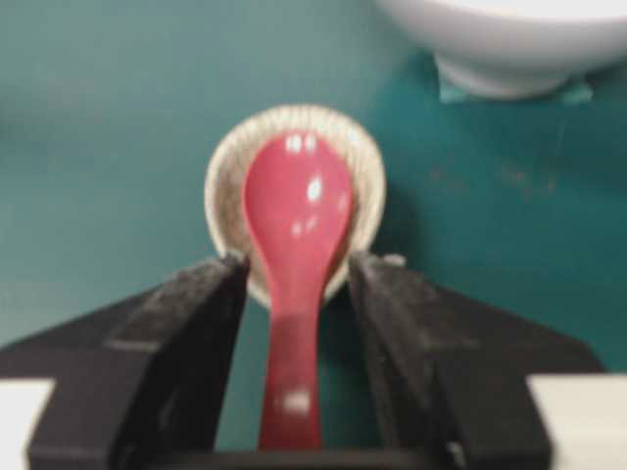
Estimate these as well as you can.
Operator: Determine whether the spoon located at 295,255 or point 465,196 is closer to the camera.
Robot: The spoon located at 295,255.
Operator: Determine whether point 439,188 or point 18,16 is closer to the camera.
Robot: Point 439,188.
Operator: Determine whether point 256,261 or point 550,198 is closer to the camera.
Robot: Point 256,261.
Operator: What's the camera's distance to point 434,50?
Robot: 247 millimetres.
Operator: If I'm looking through this camera, how far away is point 508,181?
Robot: 251 millimetres.
